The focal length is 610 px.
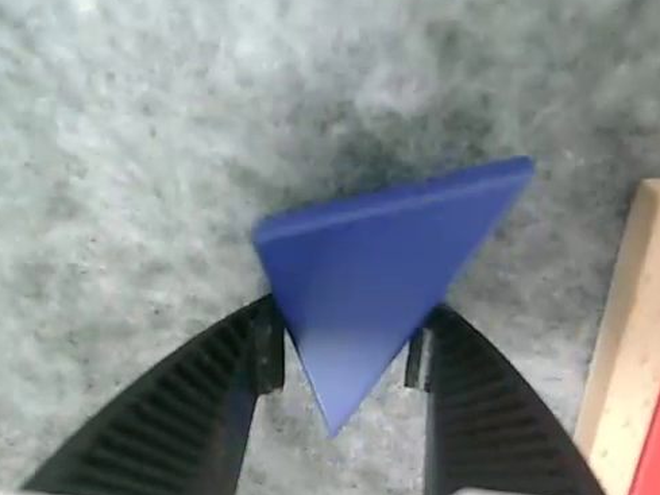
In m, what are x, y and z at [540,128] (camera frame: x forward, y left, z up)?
(0.112, -0.038, 0.022)

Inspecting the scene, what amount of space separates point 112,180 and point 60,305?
0.116 ft

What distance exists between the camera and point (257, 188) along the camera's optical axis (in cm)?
12.1

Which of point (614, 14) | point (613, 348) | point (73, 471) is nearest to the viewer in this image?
point (73, 471)

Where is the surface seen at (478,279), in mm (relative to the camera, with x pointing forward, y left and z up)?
(127, -30, -7)

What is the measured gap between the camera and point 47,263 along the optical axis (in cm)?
13.3

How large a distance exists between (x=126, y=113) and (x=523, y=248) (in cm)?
8.2

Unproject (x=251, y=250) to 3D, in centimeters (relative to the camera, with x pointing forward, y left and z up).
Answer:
(12.8, 1.6, -0.1)

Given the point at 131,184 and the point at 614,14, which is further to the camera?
the point at 131,184

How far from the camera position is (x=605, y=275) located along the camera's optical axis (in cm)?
12.4

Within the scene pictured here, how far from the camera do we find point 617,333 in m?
0.12

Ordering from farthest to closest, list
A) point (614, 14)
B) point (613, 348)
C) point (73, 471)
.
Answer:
point (613, 348) → point (614, 14) → point (73, 471)

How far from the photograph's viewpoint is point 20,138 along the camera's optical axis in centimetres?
12.0

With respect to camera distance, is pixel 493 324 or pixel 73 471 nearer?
pixel 73 471

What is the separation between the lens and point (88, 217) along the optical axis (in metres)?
0.13

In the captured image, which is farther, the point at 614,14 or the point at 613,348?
the point at 613,348

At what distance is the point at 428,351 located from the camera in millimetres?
112

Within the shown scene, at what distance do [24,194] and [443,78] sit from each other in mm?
87

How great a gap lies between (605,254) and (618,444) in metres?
0.04

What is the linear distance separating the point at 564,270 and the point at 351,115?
53mm

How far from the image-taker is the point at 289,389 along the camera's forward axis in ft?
0.47

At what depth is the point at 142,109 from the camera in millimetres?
115
